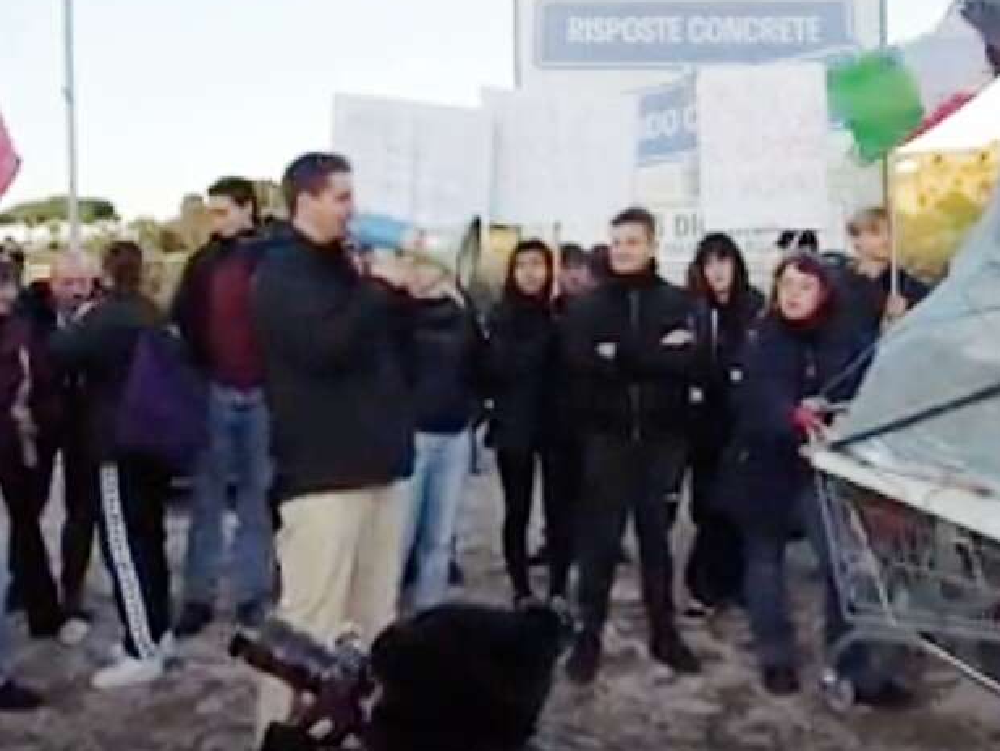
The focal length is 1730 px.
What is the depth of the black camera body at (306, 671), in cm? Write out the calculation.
Edges: (244, 625), (359, 749)
Actual span ≈ 24.8 cm
Span in pixels = √((359 − 244)² + (749 − 625)²) = 169 px
Distance = focal length × actual span / span in pixels = 1730 × 24.8 / 169 = 253.9 cm
